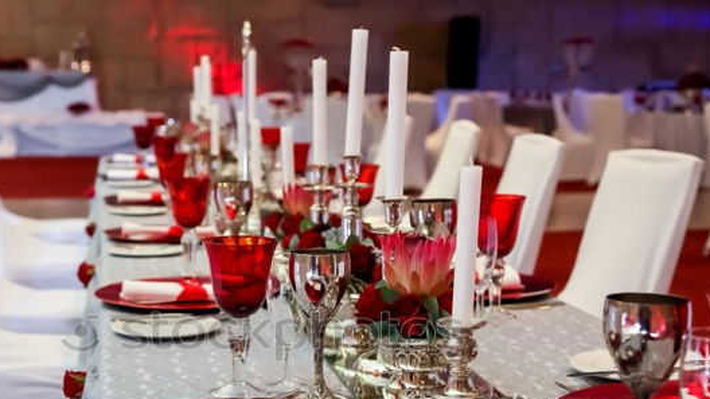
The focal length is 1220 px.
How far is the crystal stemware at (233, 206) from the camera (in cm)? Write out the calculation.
Edge pixels: (233, 177), (233, 235)
True size ≈ 10.9 cm
Size in the image = 235 − 177 = 58 px
Depth = focal length × true size / size in the image = 1220 × 10.9 / 58 = 229.3 cm
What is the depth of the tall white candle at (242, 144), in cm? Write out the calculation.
Edge pixels: (242, 108), (243, 179)
True size ≈ 15.4 cm
Size in the image = √((243 − 242)² + (179 − 108)²) = 71 px
Depth = focal length × true size / size in the image = 1220 × 15.4 / 71 = 264.6 cm
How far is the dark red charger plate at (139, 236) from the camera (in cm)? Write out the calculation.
Edge pixels: (105, 235), (182, 235)
True size ≈ 17.7 cm
Size in the image = 182 − 105 = 77 px
Depth = focal length × true size / size in the image = 1220 × 17.7 / 77 = 280.4 cm
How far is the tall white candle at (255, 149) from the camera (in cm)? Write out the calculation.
Edge pixels: (253, 119), (257, 188)
True size ≈ 17.3 cm
Size in the image = √((257 − 253)² + (188 − 119)²) = 69 px
Depth = focal length × true size / size in the image = 1220 × 17.3 / 69 = 305.9 cm
